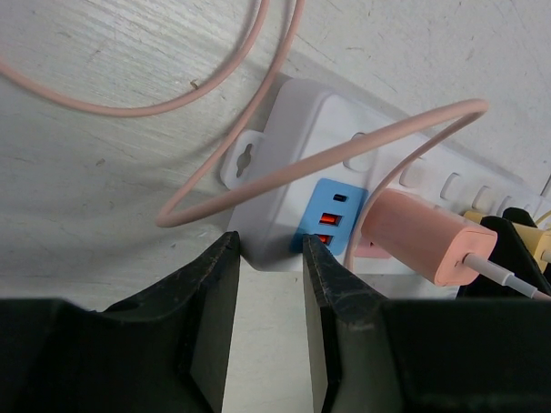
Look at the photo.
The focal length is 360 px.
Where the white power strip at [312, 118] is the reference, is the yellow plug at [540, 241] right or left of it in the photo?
Right
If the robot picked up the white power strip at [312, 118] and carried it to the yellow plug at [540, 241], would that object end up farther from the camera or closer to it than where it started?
Farther
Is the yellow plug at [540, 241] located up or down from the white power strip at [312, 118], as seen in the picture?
Down
